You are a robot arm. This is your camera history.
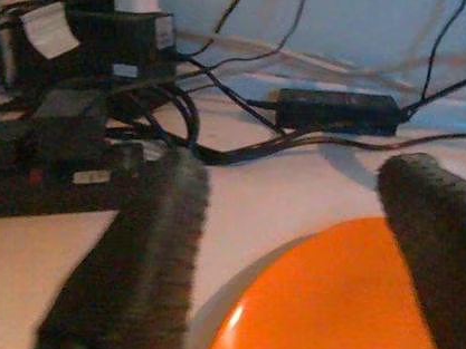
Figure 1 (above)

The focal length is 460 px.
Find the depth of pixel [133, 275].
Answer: 0.065 m
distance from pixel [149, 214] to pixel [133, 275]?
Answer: 0.014 m
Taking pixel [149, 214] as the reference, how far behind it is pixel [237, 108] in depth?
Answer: 0.451 m
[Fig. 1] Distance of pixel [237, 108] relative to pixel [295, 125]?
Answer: 0.083 m
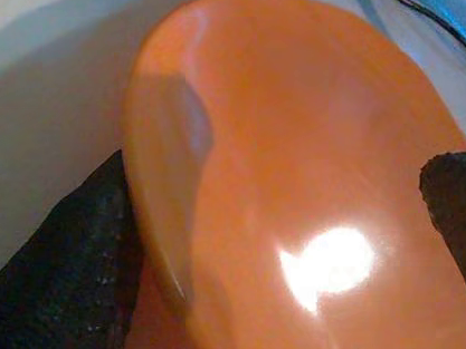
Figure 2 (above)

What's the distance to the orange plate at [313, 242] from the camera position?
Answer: 0.148 m
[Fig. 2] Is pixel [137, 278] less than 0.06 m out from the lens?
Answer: no
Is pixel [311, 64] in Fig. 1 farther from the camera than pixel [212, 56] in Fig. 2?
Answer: yes
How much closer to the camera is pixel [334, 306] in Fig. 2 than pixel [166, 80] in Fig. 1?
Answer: 0.242 m
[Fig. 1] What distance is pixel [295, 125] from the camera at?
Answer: 0.477 m
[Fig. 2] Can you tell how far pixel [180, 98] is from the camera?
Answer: 0.119 m
